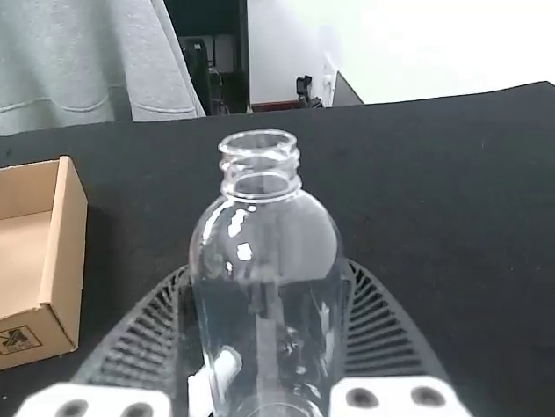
farther object (pixel column 404, row 299 | pixel column 422, row 142)	pixel column 422, row 142
nearer to lens (pixel column 531, row 391 / pixel column 121, row 170)	pixel column 531, row 391
pixel column 284, row 67 distance from pixel column 404, row 299 (millimetres)	1129
camera-nearest of pixel column 284, row 67 and pixel column 70, row 50	pixel column 70, row 50
lens-to-pixel column 416, row 177 distance (millimetres)	364
